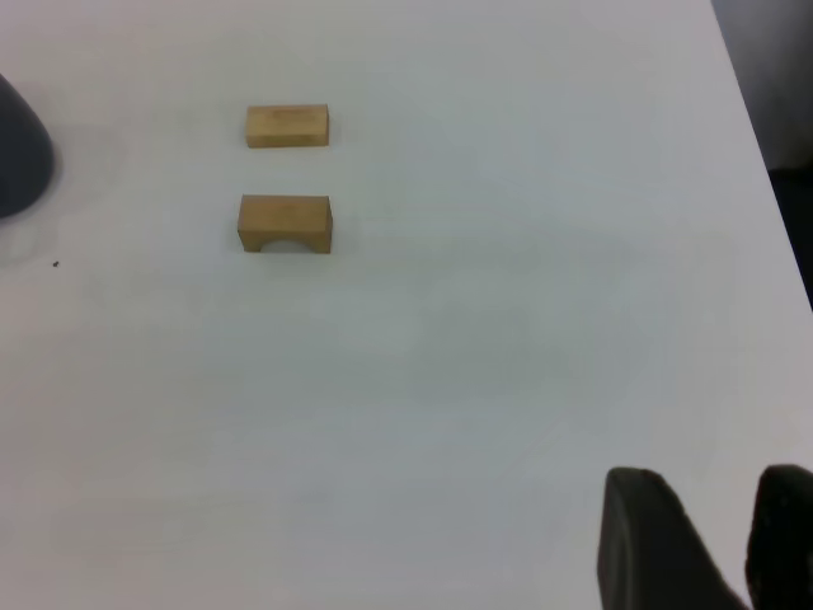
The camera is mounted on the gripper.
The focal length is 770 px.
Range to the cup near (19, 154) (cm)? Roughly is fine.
About 54 centimetres.
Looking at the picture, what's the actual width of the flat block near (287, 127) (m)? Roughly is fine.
The flat block near (287, 127): about 0.03 metres.
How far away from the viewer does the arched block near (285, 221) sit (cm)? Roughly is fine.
53 centimetres.
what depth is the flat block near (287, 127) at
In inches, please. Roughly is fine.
The flat block near (287, 127) sits about 23 inches away.
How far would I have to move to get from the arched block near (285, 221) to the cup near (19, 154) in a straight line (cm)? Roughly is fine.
That's roughly 19 centimetres.
